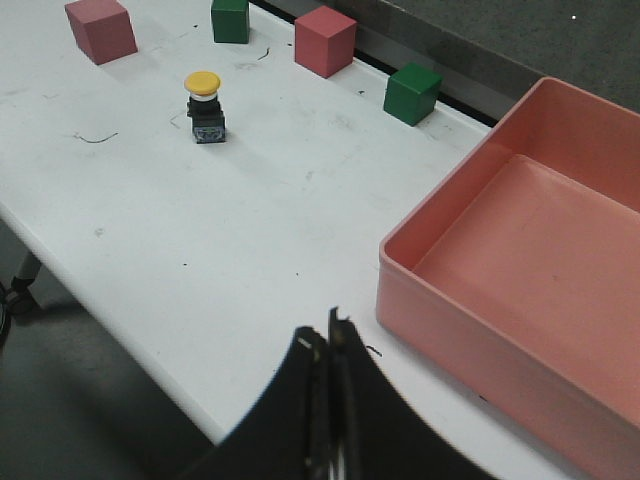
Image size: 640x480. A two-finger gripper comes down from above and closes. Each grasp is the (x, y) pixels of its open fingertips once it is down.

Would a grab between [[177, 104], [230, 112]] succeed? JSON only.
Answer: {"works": true}

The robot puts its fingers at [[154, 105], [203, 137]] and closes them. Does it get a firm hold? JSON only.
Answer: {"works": false, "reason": "misses"}

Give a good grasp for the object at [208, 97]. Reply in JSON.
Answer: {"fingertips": [[178, 106], [232, 101]]}

